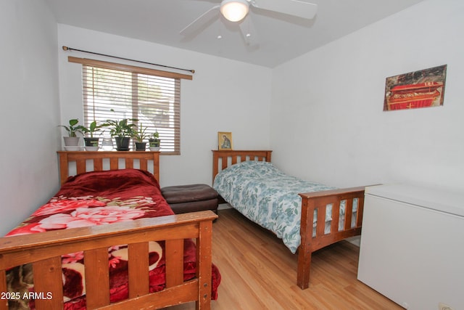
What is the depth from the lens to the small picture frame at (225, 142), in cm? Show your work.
Edge pixels: (224, 131), (224, 149)
Actual size parallel to the image plane ≈ 28.7 cm
Apparent size = 149 − 131 = 18 px
Focal length ≈ 210 px
Depth = focal length × actual size ÷ apparent size = 210 × 28.7 ÷ 18 = 334.8 cm
